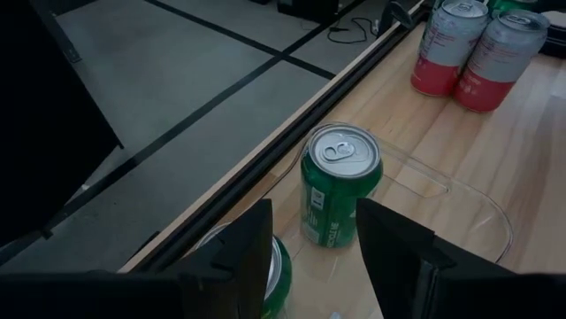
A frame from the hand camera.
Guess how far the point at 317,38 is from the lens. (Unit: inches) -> About 87.3 inches from the camera.
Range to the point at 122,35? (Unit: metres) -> It's 2.364 metres away.
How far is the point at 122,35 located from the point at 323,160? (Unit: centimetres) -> Close to 276.4 centimetres.
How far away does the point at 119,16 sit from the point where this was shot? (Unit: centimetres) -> The point at 119,16 sits about 260.9 centimetres away.
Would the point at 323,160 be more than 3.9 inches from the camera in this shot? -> Yes
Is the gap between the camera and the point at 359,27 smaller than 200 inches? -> Yes
